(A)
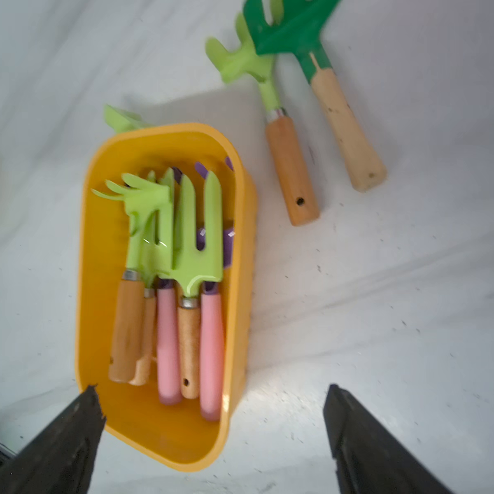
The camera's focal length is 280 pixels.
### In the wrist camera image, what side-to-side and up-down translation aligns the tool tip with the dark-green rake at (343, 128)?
9 cm right, 7 cm up

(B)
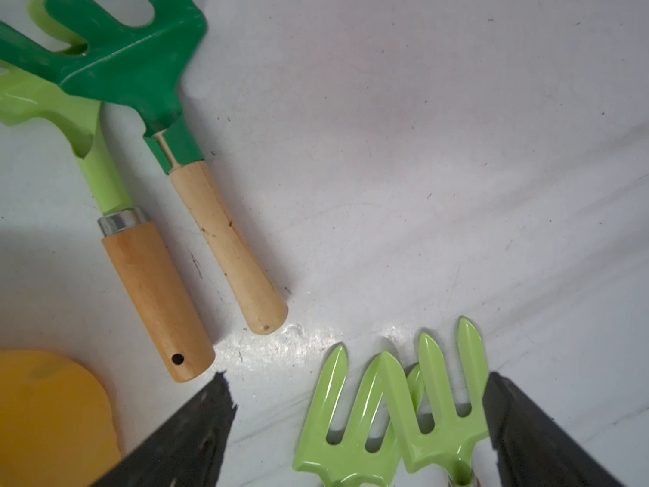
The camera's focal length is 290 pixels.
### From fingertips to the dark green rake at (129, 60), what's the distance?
16 cm

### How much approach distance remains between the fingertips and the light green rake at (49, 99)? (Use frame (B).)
8 cm

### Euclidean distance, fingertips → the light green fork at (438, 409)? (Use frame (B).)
12 cm

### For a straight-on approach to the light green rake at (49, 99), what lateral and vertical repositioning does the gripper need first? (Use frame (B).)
14 cm left, 8 cm up

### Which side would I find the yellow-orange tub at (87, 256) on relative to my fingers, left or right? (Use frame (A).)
left

